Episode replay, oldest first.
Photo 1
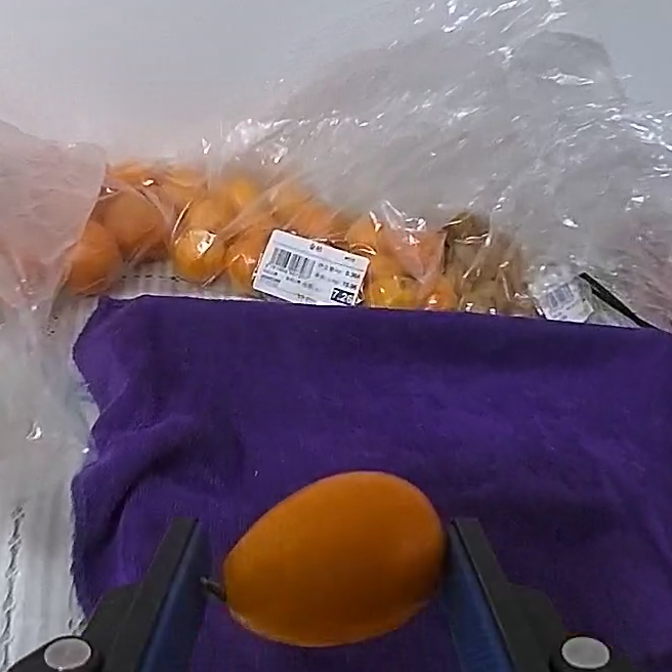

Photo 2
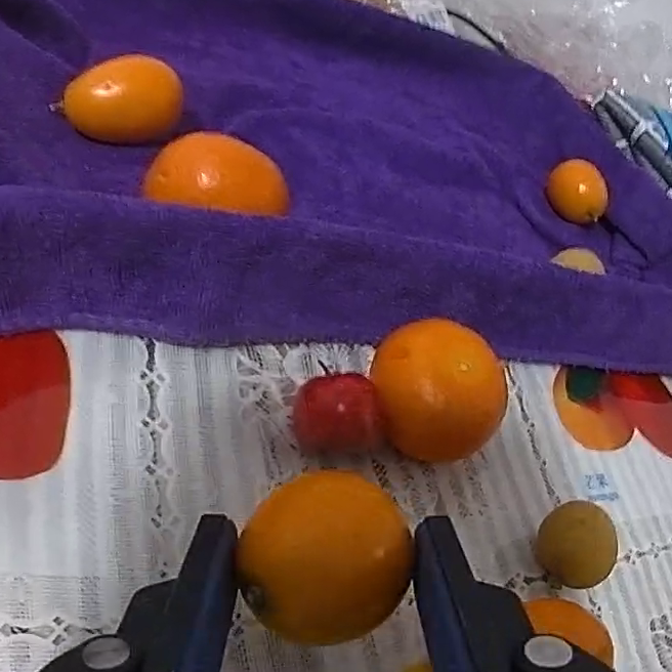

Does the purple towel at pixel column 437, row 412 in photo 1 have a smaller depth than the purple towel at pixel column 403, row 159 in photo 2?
No.
